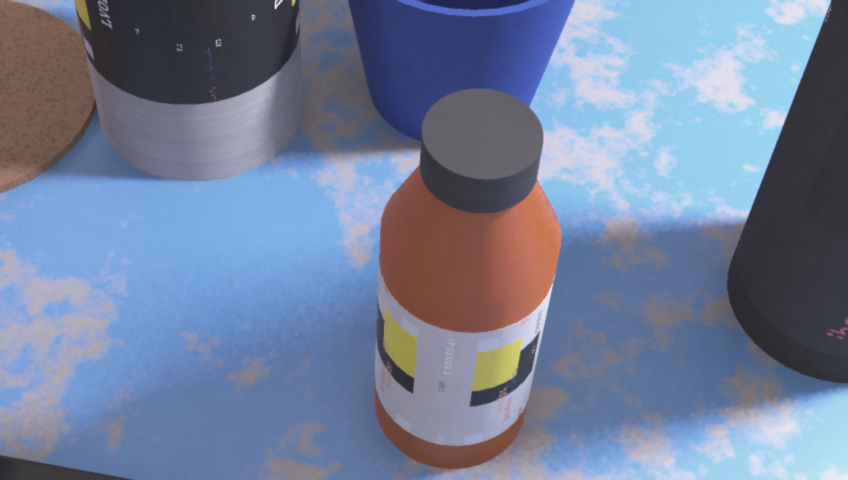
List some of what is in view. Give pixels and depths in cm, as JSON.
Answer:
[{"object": "bottle", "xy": [464, 283], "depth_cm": 33.5}]

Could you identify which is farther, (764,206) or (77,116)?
(77,116)

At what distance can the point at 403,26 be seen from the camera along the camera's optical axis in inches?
17.06

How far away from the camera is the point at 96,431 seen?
41.0cm

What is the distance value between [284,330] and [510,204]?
0.450ft

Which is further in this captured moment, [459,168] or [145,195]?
[145,195]

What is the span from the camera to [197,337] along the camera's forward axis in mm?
433

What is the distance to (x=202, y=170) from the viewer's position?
0.469m

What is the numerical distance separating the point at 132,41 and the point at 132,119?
0.131 ft

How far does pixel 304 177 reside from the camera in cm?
47.8

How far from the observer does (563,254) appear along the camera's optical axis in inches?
18.17

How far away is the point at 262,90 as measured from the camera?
1.485 ft

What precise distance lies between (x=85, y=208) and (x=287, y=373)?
0.329 feet

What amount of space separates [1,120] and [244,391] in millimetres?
147

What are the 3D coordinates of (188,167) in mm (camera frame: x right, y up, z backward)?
(-84, 26, -468)

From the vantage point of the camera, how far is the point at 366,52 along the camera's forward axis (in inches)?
18.46

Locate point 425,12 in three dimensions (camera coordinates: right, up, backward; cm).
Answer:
(0.0, 7.3, -42.2)
